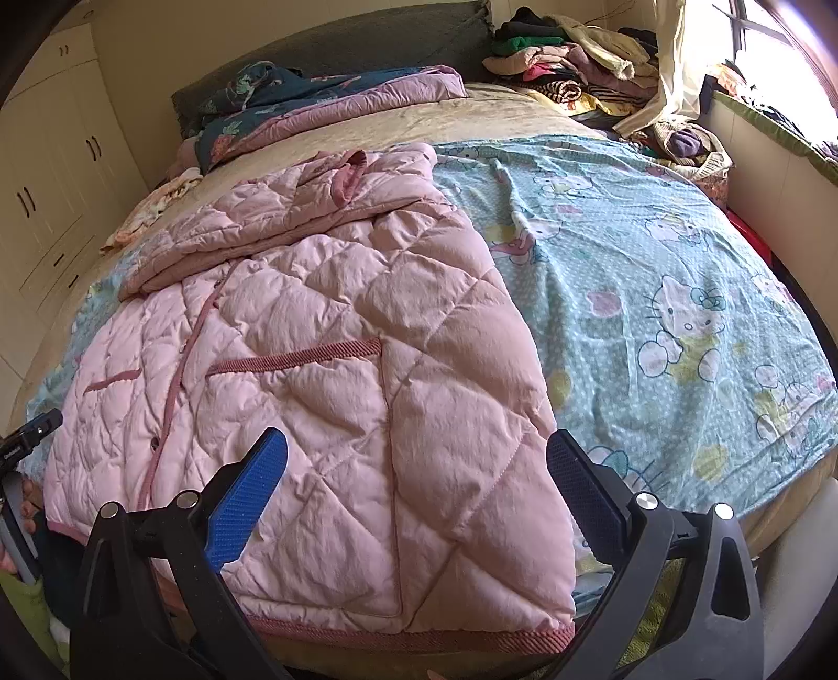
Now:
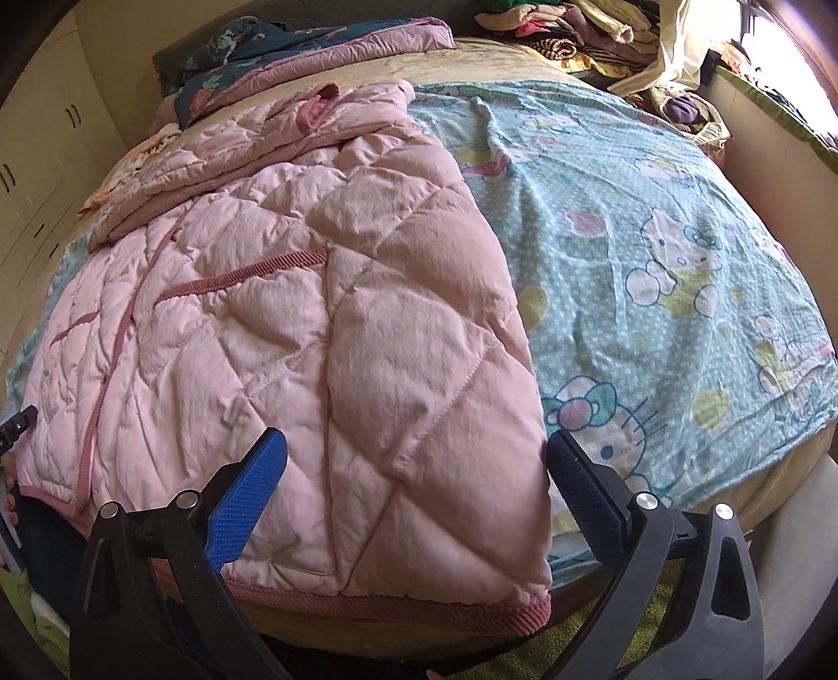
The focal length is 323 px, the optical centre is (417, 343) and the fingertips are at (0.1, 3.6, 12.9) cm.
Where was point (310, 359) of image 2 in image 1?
[374, 443]
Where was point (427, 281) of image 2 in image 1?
[472, 374]
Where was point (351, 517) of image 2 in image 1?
[418, 571]
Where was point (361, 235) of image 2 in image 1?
[411, 330]
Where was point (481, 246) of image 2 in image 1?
[517, 342]
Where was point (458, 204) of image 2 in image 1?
[494, 297]
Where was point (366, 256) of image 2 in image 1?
[417, 349]
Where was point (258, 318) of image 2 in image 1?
[322, 404]
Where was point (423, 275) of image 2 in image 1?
[469, 370]
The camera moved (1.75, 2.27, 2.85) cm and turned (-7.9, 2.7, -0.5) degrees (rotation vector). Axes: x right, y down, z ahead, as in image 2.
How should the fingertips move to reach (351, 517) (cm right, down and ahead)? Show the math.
Match in image 1: (418, 571)
Lens distortion: too large to triangulate
Estimated depth ≈ 10.4 cm
Right of the camera ≈ -2.4 cm
Down from the camera ≈ 6.4 cm
Offset = (right, down, depth) − fingertips = (-2.4, 6.4, 10.4) − (0.1, 3.6, 12.9) = (-2.5, 2.8, -2.5) cm
Between the fingers? no
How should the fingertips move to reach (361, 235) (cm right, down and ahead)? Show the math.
Match in image 1: (411, 330)
Lens distortion: too large to triangulate
Estimated depth ≈ 16.5 cm
Right of the camera ≈ -3.0 cm
Down from the camera ≈ -5.8 cm
Offset = (right, down, depth) − fingertips = (-3.0, -5.8, 16.5) − (0.1, 3.6, 12.9) = (-3.1, -9.4, 3.6) cm
Between the fingers? no
